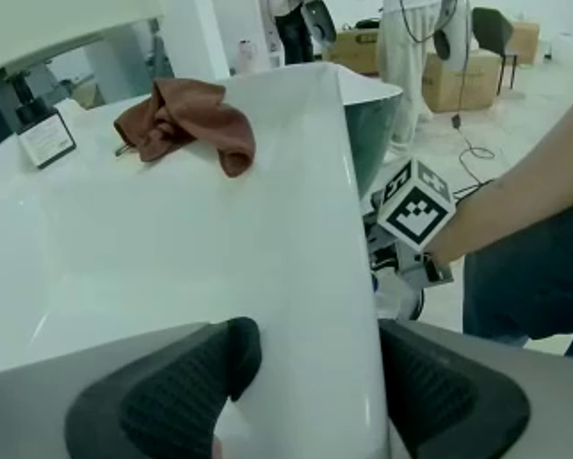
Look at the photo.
1. What's the difference between how far the spot at (159, 15) is and how far the spot at (251, 82) is from the camera (cm)? Round it.
55 cm
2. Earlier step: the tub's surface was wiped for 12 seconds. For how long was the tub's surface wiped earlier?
It was wiped for 12 seconds.
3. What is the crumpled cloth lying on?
It is draped on the edge of the white tub.
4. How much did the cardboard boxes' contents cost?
Can't tell from the photo.
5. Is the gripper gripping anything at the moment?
The gripper's jaws are open on either side of the white tub's rim, and nothing is clearly held between them.
6. Camera distance of the spot at (95, 50) (cm)? Round it.
99 cm
7. Ranking the red-brown cloth @ (193, 118) and the spot at (399, 187) by distance from the camera, which comes out farther?
the spot at (399, 187)
